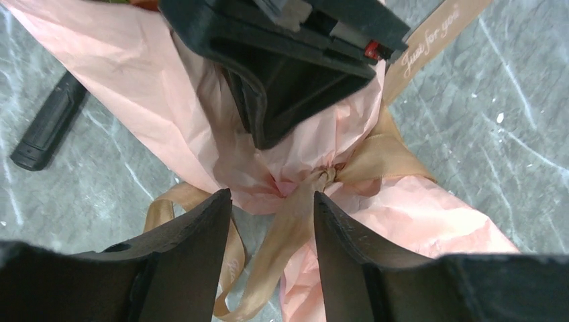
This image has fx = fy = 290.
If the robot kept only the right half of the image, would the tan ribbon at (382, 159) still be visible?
Yes

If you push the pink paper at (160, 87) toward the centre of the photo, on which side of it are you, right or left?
Left

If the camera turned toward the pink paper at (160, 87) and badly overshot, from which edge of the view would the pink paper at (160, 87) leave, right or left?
Right

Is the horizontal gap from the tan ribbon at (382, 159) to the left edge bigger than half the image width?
Yes

